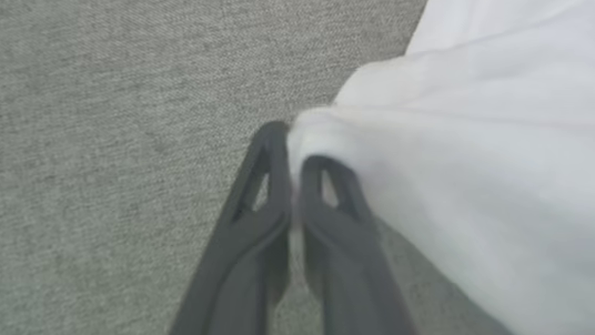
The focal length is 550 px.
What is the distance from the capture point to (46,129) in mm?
166

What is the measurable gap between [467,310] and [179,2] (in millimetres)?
129

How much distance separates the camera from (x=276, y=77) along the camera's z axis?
16.7 centimetres

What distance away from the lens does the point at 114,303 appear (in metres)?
0.156

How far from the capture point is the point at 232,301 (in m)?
0.071

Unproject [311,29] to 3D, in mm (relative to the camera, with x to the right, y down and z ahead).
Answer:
(5, -44, 170)

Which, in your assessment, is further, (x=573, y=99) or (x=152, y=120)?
(x=152, y=120)

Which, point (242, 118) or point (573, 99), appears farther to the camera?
point (242, 118)

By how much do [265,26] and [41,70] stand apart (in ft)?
0.234

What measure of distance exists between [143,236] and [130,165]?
0.069 feet

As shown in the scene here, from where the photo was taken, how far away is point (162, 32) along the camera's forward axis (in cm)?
17.2

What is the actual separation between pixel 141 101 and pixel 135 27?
0.085 feet

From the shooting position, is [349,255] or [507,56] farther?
[507,56]

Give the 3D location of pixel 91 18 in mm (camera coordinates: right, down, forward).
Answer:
(-67, -48, 174)

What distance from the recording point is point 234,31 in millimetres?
171

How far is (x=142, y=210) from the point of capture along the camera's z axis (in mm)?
160

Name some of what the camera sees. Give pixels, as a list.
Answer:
- white sleeve (560, 159)

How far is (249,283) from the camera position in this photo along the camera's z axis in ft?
0.237
